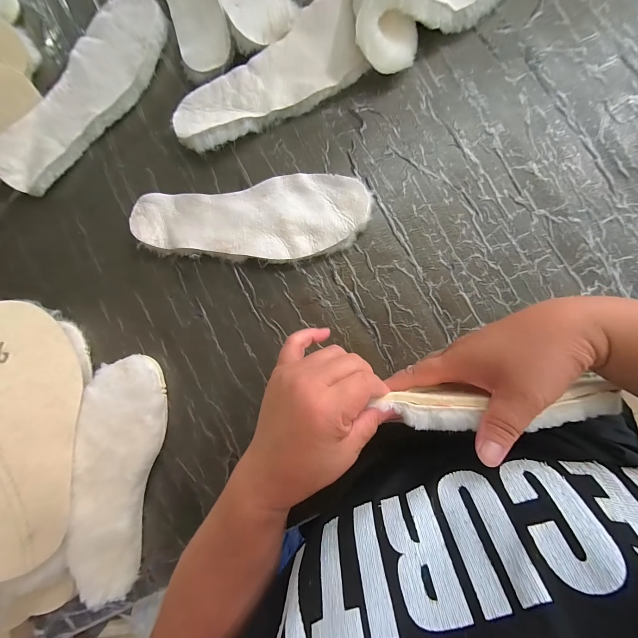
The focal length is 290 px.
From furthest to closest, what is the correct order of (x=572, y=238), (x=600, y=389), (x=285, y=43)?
(x=285, y=43)
(x=572, y=238)
(x=600, y=389)

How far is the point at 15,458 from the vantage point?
289 millimetres

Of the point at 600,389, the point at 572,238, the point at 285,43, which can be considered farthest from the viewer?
the point at 285,43

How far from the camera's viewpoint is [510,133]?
0.309 metres

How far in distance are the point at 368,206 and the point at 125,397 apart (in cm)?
34.5

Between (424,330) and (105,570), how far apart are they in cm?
44.1

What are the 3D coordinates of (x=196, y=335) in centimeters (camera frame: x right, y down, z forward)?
(-14.9, 2.0, 35.5)

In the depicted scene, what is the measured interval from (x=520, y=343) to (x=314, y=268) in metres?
0.213

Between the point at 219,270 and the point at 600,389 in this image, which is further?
the point at 219,270

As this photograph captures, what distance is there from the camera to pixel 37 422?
30.5 centimetres

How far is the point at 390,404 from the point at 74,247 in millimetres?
431

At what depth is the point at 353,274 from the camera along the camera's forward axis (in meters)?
0.332

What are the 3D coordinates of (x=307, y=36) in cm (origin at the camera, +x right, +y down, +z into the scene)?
(-1.3, -31.2, 32.5)

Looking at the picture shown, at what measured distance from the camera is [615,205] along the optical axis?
0.292 m

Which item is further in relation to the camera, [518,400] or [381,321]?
[381,321]

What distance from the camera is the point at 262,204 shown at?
334mm

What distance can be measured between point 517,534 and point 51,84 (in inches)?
26.00

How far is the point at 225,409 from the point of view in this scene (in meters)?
0.351

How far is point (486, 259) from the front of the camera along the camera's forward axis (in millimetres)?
310

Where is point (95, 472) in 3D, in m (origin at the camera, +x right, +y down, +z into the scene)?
(-0.248, 0.170, 0.326)

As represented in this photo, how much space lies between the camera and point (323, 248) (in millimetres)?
322

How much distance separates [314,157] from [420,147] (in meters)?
0.119

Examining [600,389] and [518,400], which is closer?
[518,400]
